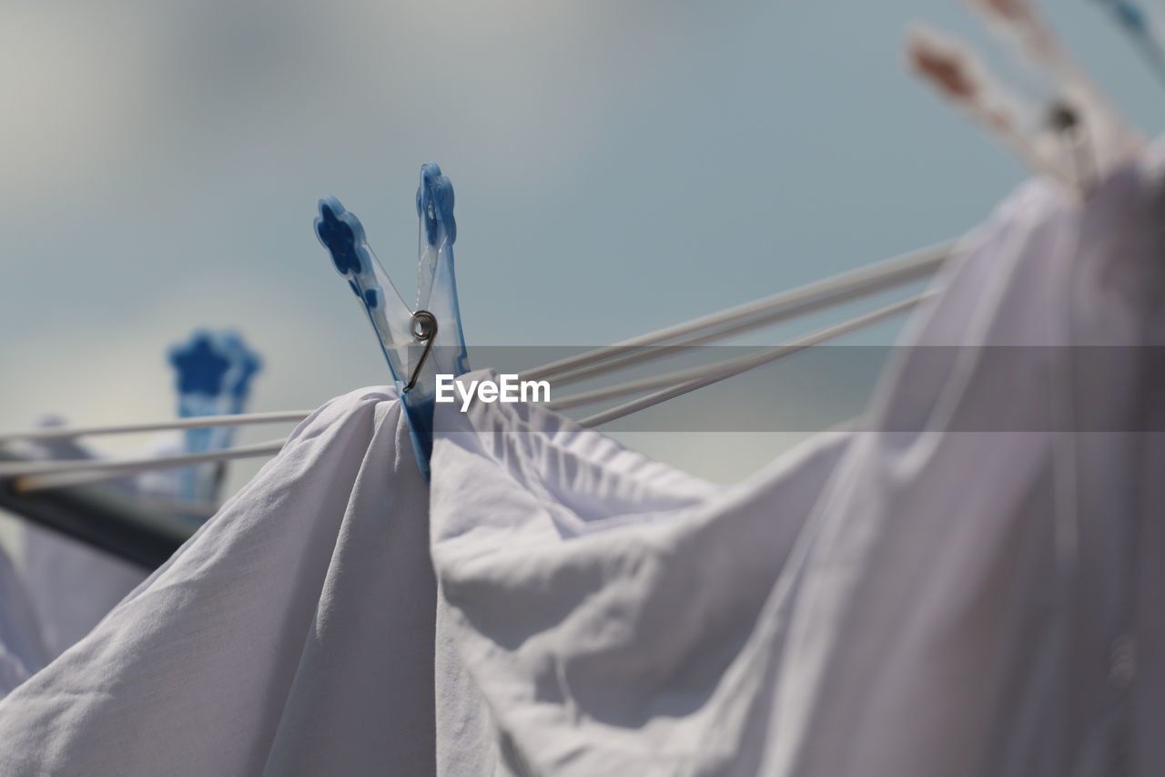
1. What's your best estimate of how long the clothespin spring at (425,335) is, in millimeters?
20
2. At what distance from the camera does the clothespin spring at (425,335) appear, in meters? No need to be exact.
0.42
